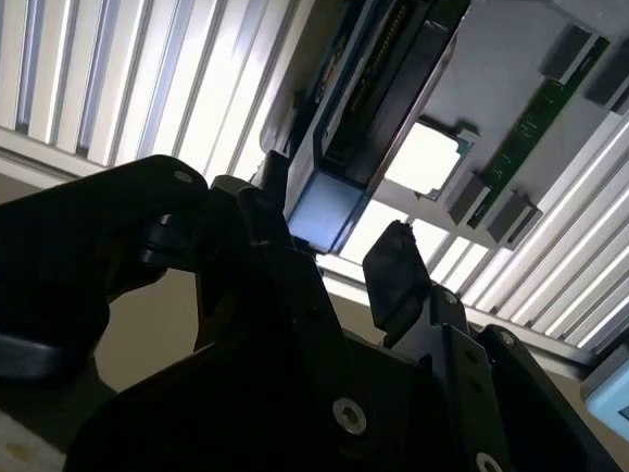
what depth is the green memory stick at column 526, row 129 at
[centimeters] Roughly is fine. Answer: Close to 28 centimeters.
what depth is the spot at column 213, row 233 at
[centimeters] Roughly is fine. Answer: Close to 11 centimeters.
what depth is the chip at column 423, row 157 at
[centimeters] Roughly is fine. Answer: Close to 29 centimeters.
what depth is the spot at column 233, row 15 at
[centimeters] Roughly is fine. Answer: Close to 26 centimeters.
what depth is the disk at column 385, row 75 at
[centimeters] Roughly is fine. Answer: Close to 13 centimeters.
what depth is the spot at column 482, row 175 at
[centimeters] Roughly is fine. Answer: Close to 30 centimeters.
